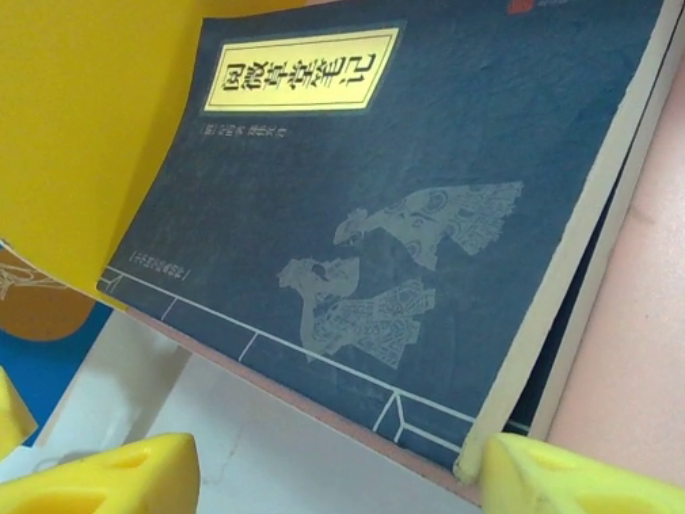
Between the surface at column 436, row 293 and the surface at column 490, row 482, the lens is nearest to the surface at column 490, row 482.
distance from the surface at column 436, row 293 to the surface at column 366, row 387 is roughly 2.5 centimeters
As far as I can tell, the surface at column 366, row 387 is 11.7 centimeters from the camera.
The estimated depth of the surface at column 630, row 277 from the camera is 11.5 centimeters.
The distance from the camera to the surface at column 394, row 50 comes out to 16.2 centimeters.
